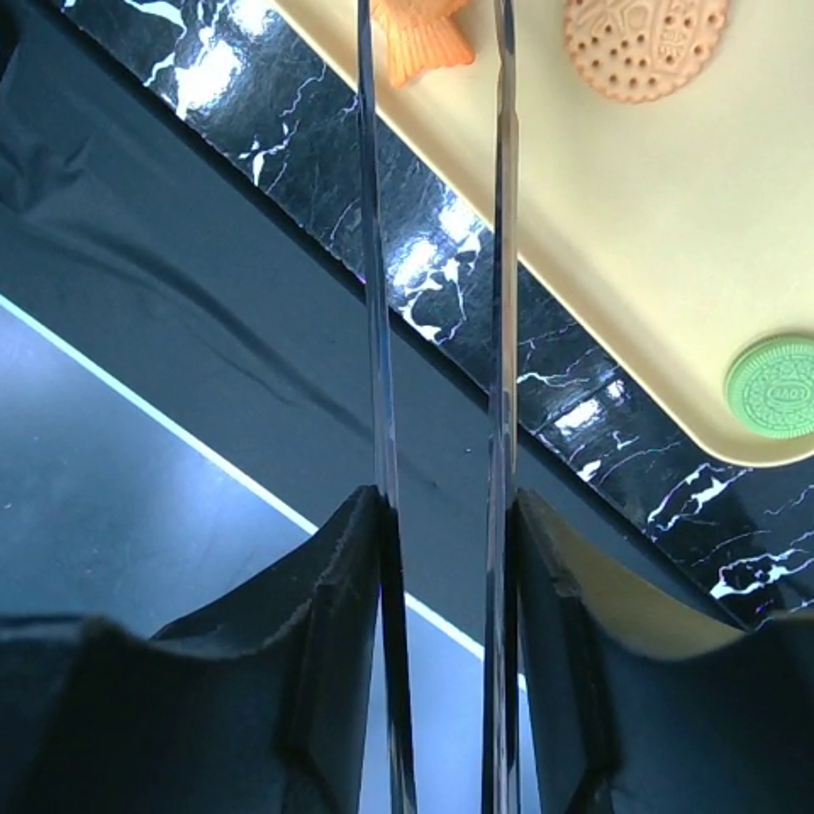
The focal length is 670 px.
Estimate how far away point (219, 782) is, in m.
0.049
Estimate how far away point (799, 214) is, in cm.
23.0
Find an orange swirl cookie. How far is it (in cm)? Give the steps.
Location: (635, 50)
Endpoints: (568, 51), (713, 51)
Size in pixels = 713 - 568 = 145 px
Actual size ≈ 4.3 cm
Distance = focal length · actual size / size in pixels = 670 · 4.3 / 145 = 19.9 cm
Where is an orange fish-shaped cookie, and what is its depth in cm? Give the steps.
Location: (426, 41)
Endpoints: (387, 43), (463, 36)
Size in pixels = √((463 - 387)² + (43 - 36)²) = 76 px
Actual size ≈ 2.4 cm
Distance = focal length · actual size / size in pixels = 670 · 2.4 / 76 = 21.2 cm
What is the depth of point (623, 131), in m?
0.223
